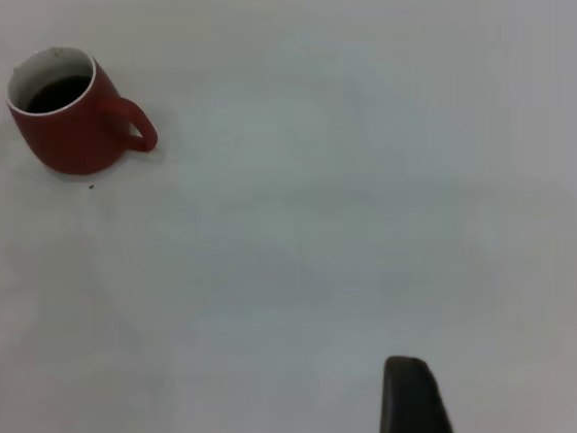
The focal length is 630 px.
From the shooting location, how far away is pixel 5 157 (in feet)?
1.97

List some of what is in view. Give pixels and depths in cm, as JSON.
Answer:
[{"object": "cup", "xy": [66, 131], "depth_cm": 53.3}]

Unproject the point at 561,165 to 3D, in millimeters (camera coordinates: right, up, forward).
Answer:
(240, 45, 565)

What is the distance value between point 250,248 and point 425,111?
216 millimetres

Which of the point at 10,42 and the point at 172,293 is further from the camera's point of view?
the point at 10,42

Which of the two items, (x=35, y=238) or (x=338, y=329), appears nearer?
(x=338, y=329)

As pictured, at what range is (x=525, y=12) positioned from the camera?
664mm

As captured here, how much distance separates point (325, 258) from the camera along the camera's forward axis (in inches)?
20.82

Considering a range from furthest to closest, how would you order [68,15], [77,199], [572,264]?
1. [68,15]
2. [77,199]
3. [572,264]

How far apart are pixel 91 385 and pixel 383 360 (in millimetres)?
227

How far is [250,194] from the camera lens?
56.6 centimetres

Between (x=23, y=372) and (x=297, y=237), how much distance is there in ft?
0.81

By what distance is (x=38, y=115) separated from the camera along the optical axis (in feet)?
1.69

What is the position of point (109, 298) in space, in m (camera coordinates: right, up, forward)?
(-0.149, -0.068, 0.519)

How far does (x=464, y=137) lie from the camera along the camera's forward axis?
1.923ft

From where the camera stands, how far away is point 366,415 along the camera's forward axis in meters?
0.46

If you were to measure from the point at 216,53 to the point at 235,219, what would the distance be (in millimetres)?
204

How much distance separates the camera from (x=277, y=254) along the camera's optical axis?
533 mm
